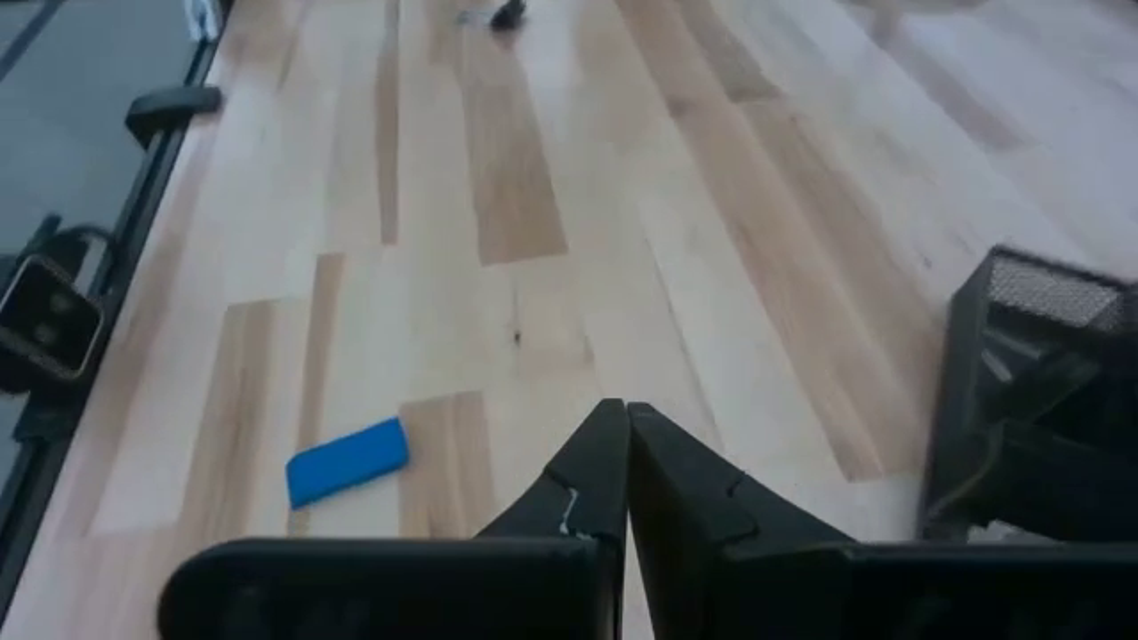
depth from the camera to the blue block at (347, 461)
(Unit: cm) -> 23.4
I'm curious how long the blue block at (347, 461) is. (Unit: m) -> 0.049
